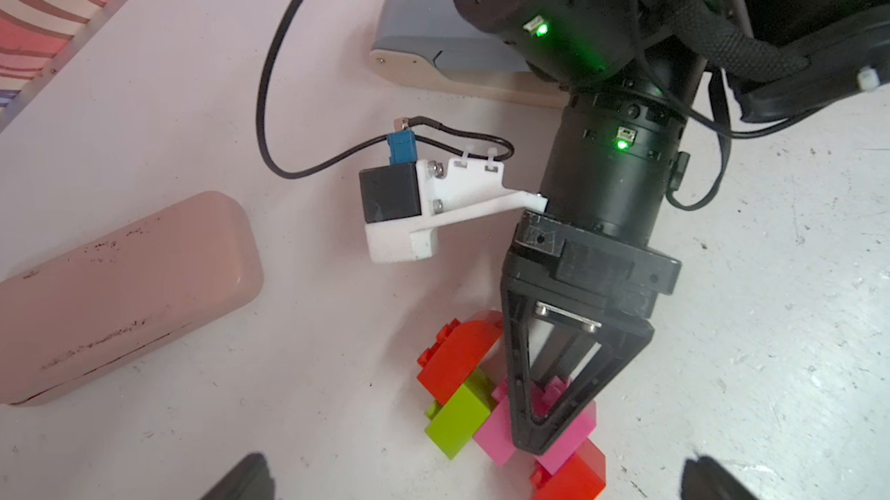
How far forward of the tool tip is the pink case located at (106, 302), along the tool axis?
15.6 centimetres

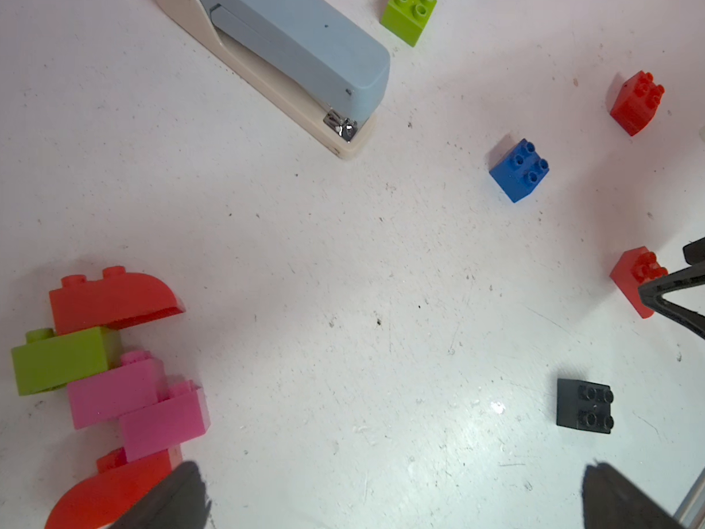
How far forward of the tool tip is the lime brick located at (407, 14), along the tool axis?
27.0 centimetres

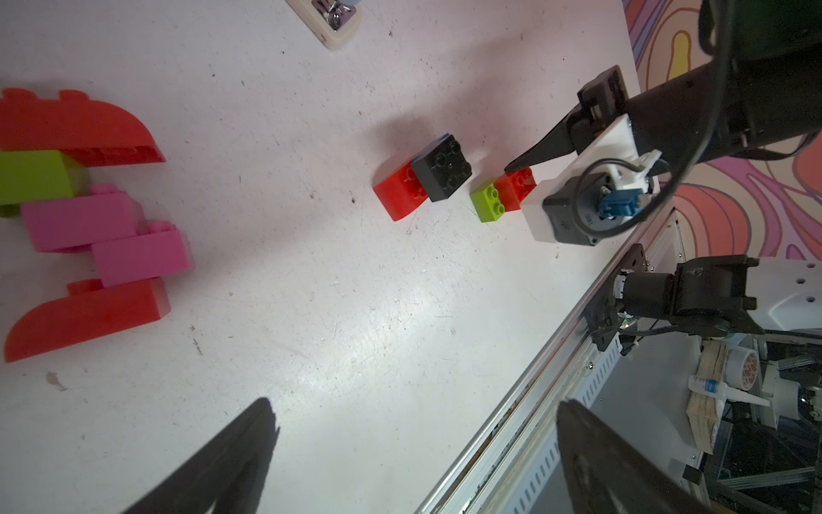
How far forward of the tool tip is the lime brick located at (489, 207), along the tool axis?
20.8 centimetres

